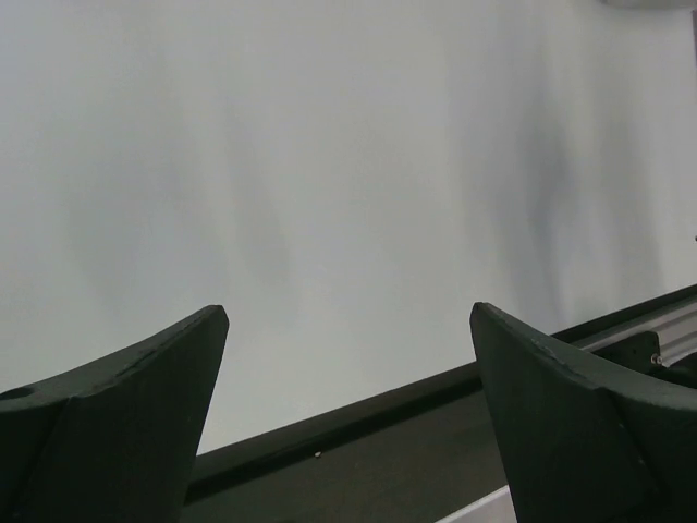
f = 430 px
Under 0.24 m from the camera, pixel (288, 26)?
[1] No
[2] Yes
[1]
Looking at this photo, would you say pixel (60, 207) is nearer to the camera than pixel (481, 107)?
[1] No
[2] Yes
[2]
How far does the camera sit from pixel (129, 262)?
[1] 0.331 m
[2] 0.637 m
[3] 0.089 m
[4] 0.172 m
[1]
Find which of pixel (506, 163) and pixel (221, 328) lies farther from the camera.
[1] pixel (221, 328)
[2] pixel (506, 163)
[2]
What is the depth value of pixel (63, 253)?
[1] 0.611 m
[2] 0.314 m
[2]
